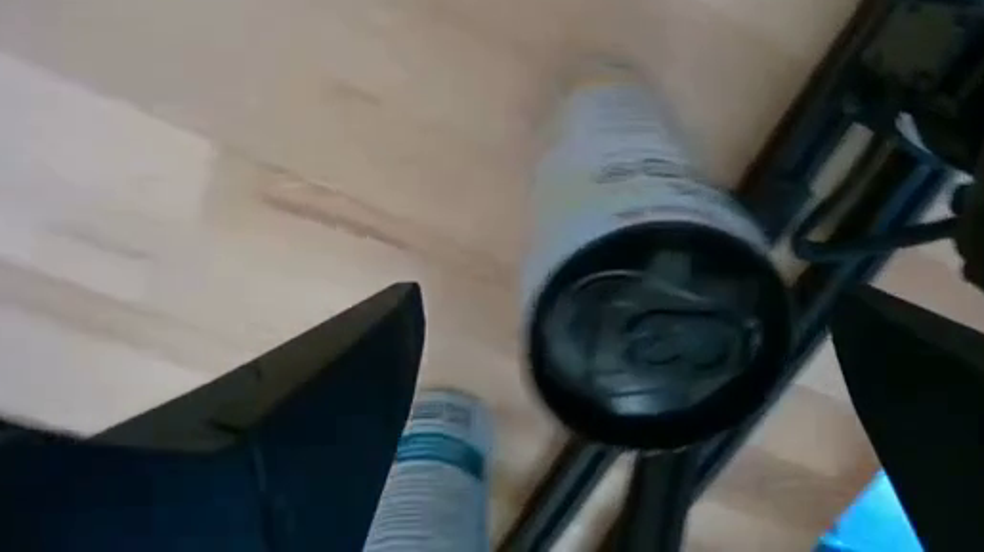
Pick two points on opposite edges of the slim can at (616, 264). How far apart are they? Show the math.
Real span ~ 4.9 cm
Opposite edges: (524, 264), (772, 264)
Apparent span = 772 - 524 = 248 px
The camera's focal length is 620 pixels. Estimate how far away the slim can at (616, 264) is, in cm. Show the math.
Depth = focal length * real span / apparent span = 620 * 4.9 / 248 = 12.2 cm
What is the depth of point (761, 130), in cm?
27.0
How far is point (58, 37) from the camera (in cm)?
23.6
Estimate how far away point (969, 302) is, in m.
0.311
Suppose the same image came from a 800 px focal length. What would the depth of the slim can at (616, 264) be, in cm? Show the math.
Depth = focal length * real span / apparent span = 800 * 4.9 / 248 = 15.8 cm
